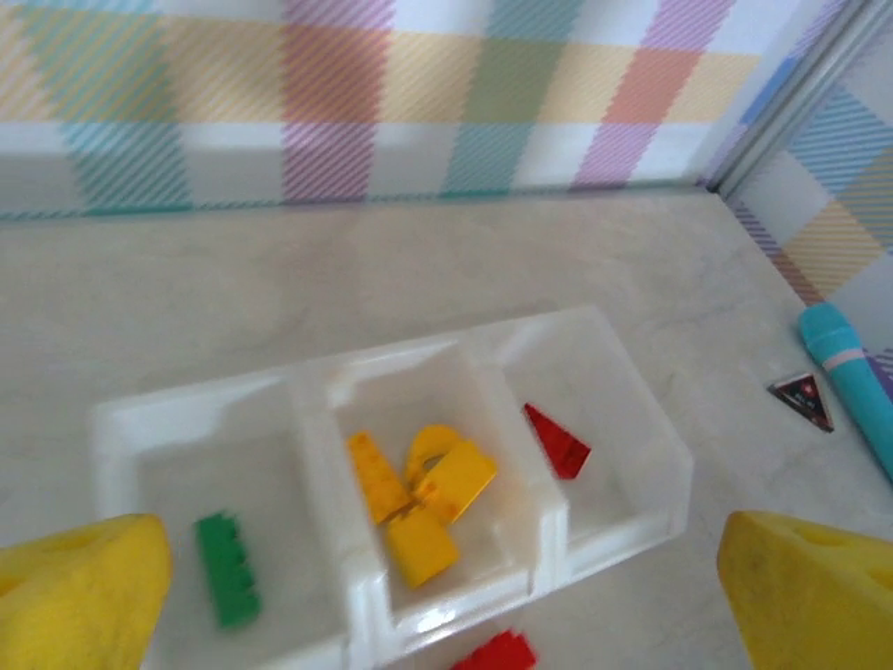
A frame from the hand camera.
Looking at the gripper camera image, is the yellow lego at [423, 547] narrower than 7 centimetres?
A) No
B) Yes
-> B)
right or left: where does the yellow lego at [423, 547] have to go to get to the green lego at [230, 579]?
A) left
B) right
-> A)
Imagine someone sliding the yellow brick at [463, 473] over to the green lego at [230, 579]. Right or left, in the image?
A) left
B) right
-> A)
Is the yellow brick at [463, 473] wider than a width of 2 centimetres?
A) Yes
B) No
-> A)
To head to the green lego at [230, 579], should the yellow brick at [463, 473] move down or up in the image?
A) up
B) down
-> B)
